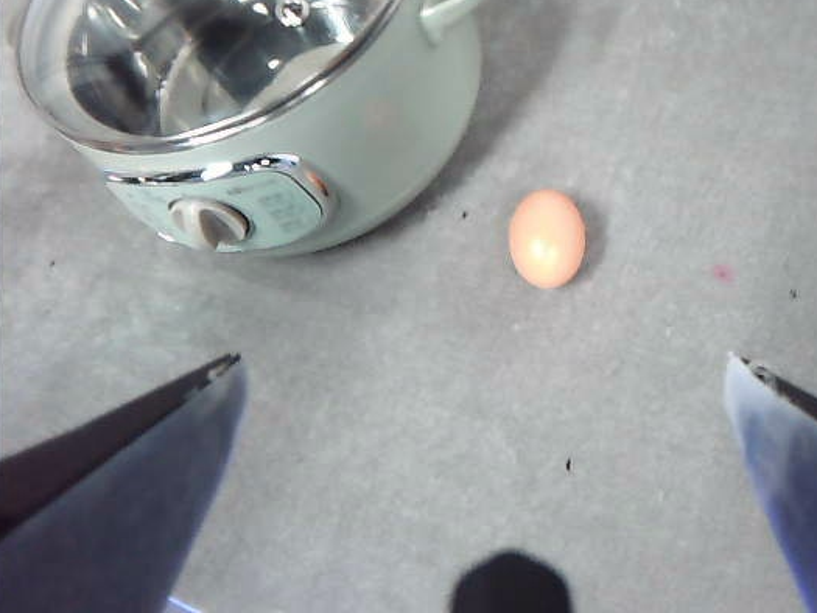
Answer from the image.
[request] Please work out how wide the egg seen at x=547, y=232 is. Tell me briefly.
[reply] roughly 1.6 inches
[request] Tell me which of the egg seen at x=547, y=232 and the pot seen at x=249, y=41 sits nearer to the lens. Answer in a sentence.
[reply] The egg is nearer.
